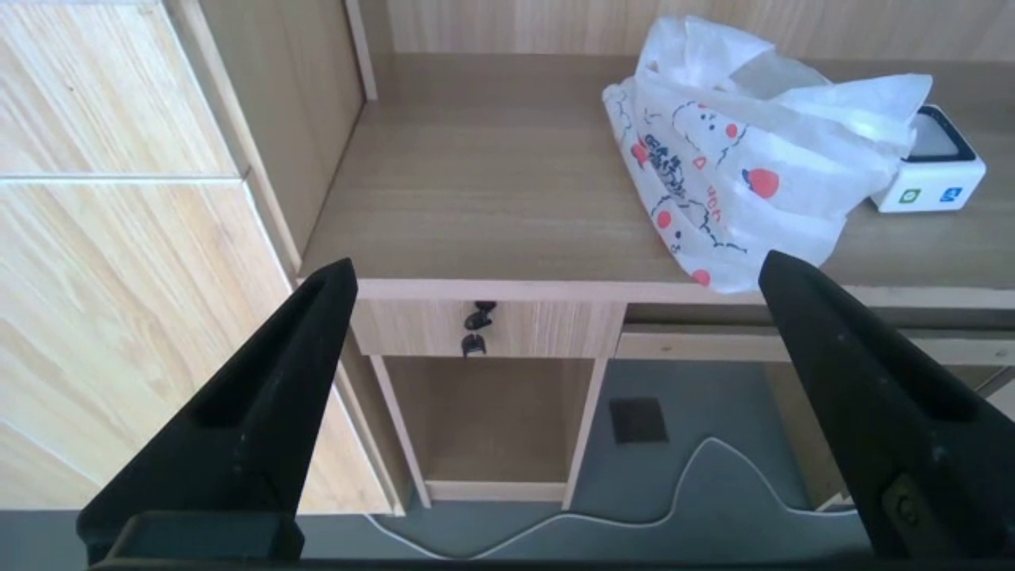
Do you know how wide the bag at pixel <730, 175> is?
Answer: 24 cm
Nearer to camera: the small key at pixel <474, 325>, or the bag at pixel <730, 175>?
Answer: the bag
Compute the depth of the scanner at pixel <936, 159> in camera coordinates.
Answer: 51 cm
